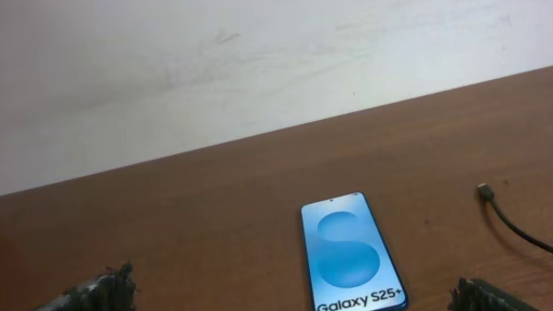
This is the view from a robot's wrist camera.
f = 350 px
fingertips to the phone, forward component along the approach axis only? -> 153 millimeters
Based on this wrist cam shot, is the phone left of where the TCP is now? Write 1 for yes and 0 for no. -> 0
